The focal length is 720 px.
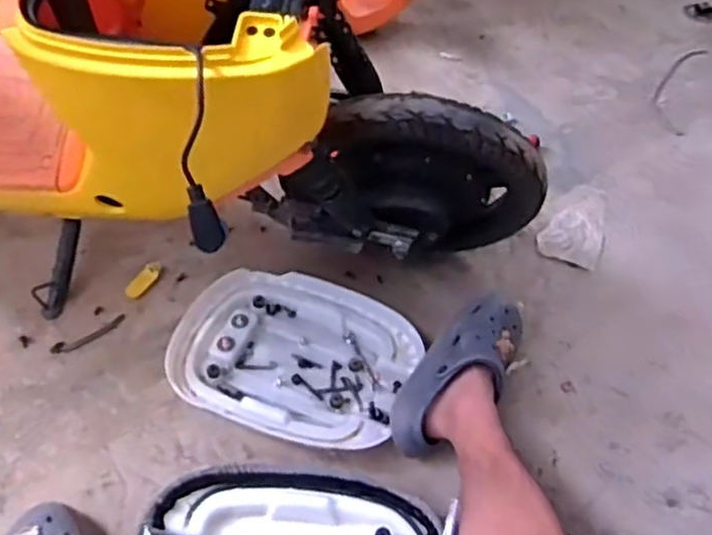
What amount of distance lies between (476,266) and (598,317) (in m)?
0.209

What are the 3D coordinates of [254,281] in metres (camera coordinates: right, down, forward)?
(-0.160, 0.023, 1.120)

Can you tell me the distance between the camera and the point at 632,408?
104.7cm

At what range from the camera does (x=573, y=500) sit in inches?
37.52

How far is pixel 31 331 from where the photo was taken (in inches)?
41.90

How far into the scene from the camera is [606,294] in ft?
3.895

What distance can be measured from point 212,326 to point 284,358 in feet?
0.390

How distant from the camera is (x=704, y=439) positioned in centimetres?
102.7

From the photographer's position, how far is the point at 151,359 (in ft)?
3.428

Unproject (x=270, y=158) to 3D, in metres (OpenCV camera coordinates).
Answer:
(-0.094, -0.118, 0.781)

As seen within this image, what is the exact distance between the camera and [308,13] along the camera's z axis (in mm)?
827

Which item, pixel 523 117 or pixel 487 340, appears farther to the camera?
pixel 523 117

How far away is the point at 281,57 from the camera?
2.102 ft

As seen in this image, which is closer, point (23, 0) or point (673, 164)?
point (23, 0)

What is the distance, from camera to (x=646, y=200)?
1307mm

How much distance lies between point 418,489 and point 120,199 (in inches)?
21.81

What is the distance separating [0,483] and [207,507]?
298mm

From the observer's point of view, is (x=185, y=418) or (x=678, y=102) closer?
(x=185, y=418)

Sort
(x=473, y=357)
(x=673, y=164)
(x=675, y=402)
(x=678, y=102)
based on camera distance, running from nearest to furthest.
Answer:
(x=473, y=357), (x=675, y=402), (x=673, y=164), (x=678, y=102)

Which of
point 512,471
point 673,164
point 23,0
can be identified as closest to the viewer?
point 23,0

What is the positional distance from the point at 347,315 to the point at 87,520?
0.457 m

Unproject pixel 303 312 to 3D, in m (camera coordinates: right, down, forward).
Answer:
(-0.081, 0.069, 1.104)

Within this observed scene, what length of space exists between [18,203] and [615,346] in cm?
89.7
